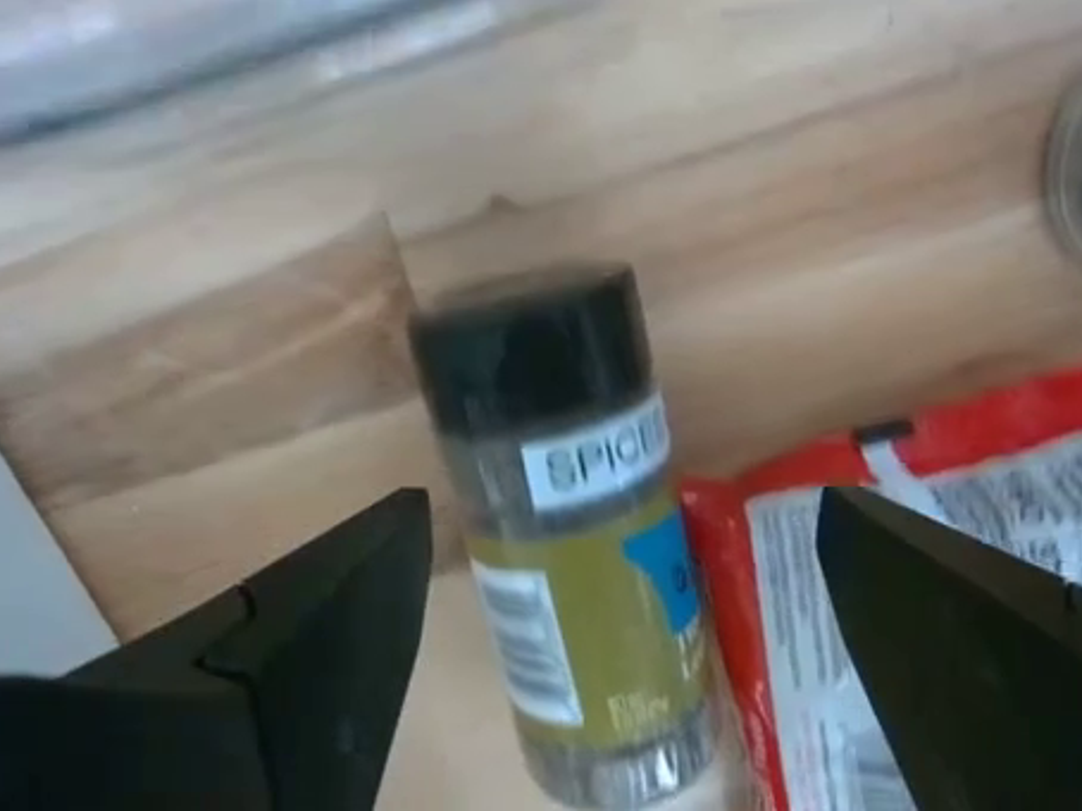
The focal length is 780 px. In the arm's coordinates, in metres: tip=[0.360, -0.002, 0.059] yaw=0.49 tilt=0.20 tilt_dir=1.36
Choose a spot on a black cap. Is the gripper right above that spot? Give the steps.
Black cap: at (525, 361)
Where the gripper would land: (605, 469)
Offset right in the picture: about -0.014 m
Offset up in the picture: about 0.019 m
Picture right, in the arm's axes = (cos(yaw), sin(yaw)) = (cos(0.49), sin(0.49)) = (0.882, 0.471)
Picture up, in the arm's axes = (-sin(yaw), cos(yaw)) = (-0.471, 0.882)
Move = offset right * picture right + offset up * picture up = -0.014 * (0.882, 0.471) + 0.019 * (-0.471, 0.882) = (-0.021, 0.010) m
Goal = tip + move = (0.360, -0.002) + (-0.021, 0.010) = (0.339, 0.008) m
Length of the move = sqrt((-0.021)^2 + 0.010^2) = 0.023 m
Lined up (within 0.02 m)? 0.023 >= 0.02, so no
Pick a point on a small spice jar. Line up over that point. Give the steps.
Small spice jar: at (568, 547)
Where the gripper would land: (605, 469)
Offset right in the picture: about -0.007 m
Offset up in the picture: about -0.015 m
Picture right, in the arm's axes = (cos(yaw), sin(yaw)) = (cos(0.49), sin(0.49)) = (0.882, 0.471)
Picture up, in the arm's axes = (-sin(yaw), cos(yaw)) = (-0.471, 0.882)
Move = offset right * picture right + offset up * picture up = -0.007 * (0.882, 0.471) + (-0.015) * (-0.471, 0.882) = (0.001, -0.017) m
Goal = tip + move = (0.360, -0.002) + (0.001, -0.017) = (0.361, -0.019) m
Length of the move = sqrt(0.001^2 + (-0.017)^2) = 0.017 m
Lined up before moving (within 0.02 m)? 0.017 < 0.02, so yes
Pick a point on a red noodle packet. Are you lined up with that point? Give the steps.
Red noodle packet: at (1064, 502)
Where the gripper would land: (605, 469)
Offset right in the picture: about 0.100 m
Offset up in the picture: about -0.015 m
Picture right, in the arm's axes = (cos(yaw), sin(yaw)) = (cos(0.49), sin(0.49)) = (0.882, 0.471)
Picture up, in the arm's axes = (-sin(yaw), cos(yaw)) = (-0.471, 0.882)
Move = offset right * picture right + offset up * picture up = 0.100 * (0.882, 0.471) + (-0.015) * (-0.471, 0.882) = (0.095, 0.034) m
Goal = tip + move = (0.360, -0.002) + (0.095, 0.034) = (0.455, 0.032) m
Length of the move = sqrt(0.095^2 + 0.034^2) = 0.101 m
Lined up (within 0.02 m)? 0.101 >= 0.02, so no
